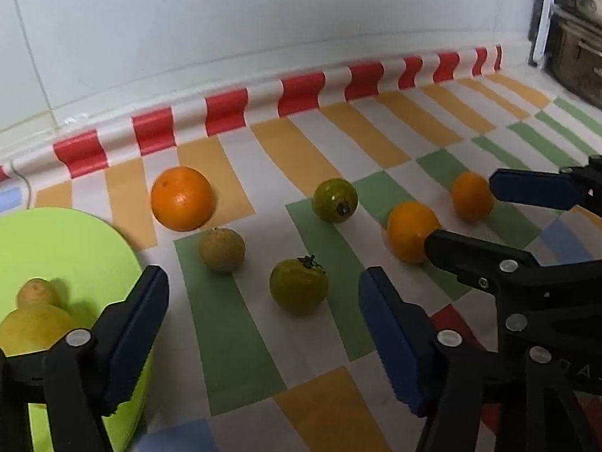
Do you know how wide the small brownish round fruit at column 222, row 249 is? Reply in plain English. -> A gripper closing on the small brownish round fruit at column 222, row 249 needs an opening of about 2.7 centimetres.
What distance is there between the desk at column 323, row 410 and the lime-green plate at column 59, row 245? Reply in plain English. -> The actual distance between the desk at column 323, row 410 and the lime-green plate at column 59, row 245 is close to 18.8 centimetres.
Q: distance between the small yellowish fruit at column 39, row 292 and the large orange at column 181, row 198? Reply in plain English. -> distance from the small yellowish fruit at column 39, row 292 to the large orange at column 181, row 198 is roughly 10.4 centimetres
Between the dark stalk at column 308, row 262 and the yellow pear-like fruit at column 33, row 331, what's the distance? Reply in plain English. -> Straight-line distance, the dark stalk at column 308, row 262 to the yellow pear-like fruit at column 33, row 331: 13.6 centimetres.
